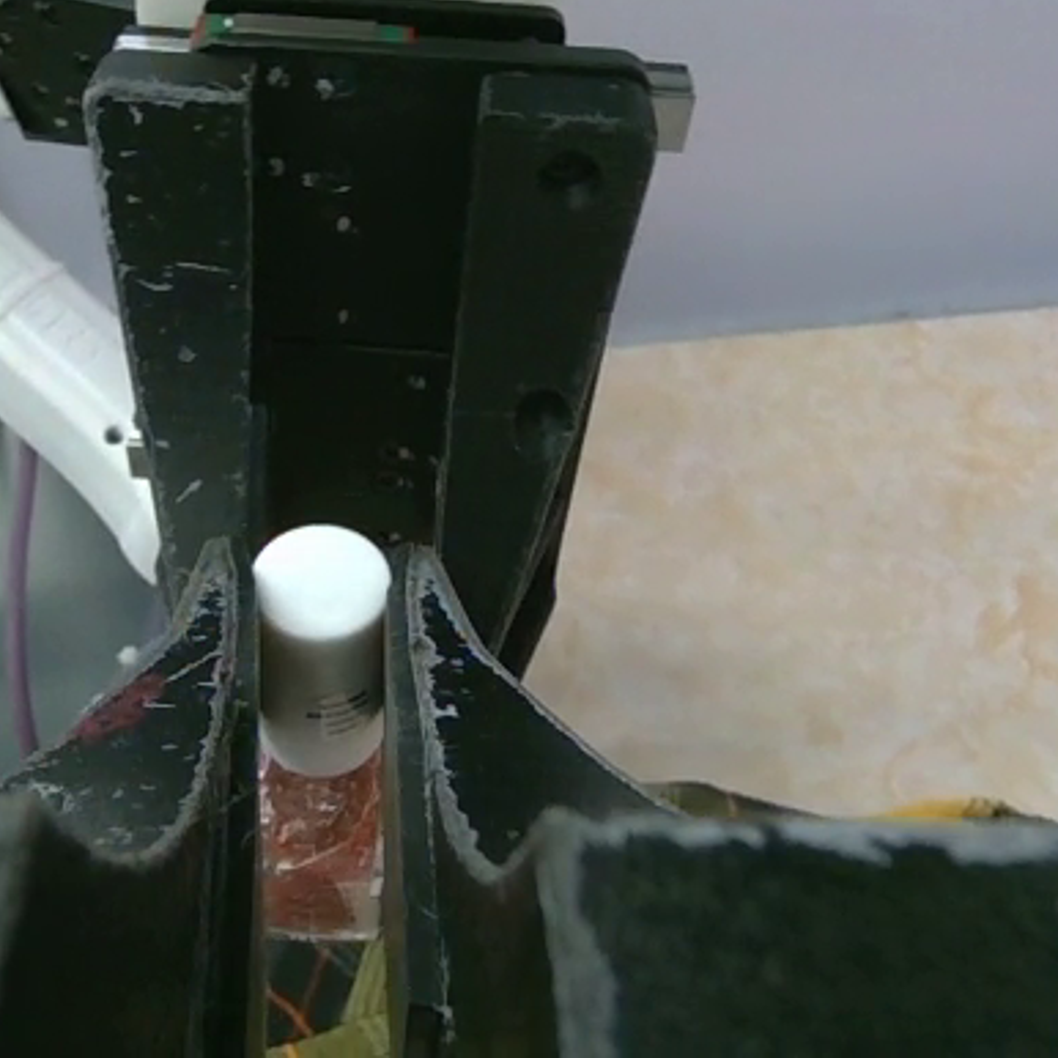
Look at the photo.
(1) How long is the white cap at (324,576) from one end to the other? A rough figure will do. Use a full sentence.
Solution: The overall length of the white cap at (324,576) works out to 3cm.
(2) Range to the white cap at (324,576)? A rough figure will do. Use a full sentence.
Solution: The range from the camera to the white cap at (324,576) is 13cm.
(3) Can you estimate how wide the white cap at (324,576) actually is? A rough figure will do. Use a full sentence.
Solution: The white cap at (324,576) is approximately 1cm in width.
